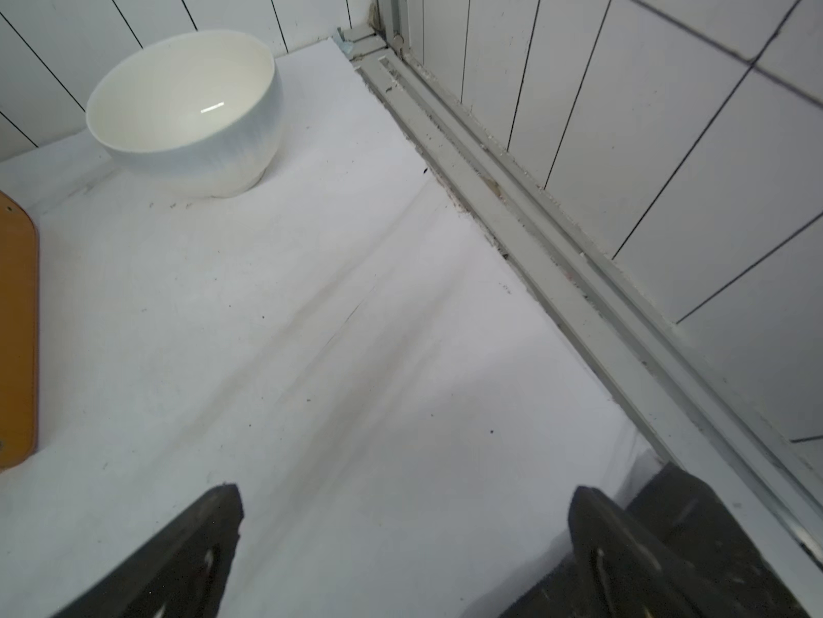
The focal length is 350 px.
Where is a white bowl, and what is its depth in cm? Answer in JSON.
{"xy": [185, 112], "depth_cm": 26.1}
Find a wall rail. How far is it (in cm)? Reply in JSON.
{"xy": [566, 257], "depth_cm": 23.2}
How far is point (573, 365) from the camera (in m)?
0.19
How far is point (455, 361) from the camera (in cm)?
19.8
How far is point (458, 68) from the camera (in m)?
0.34
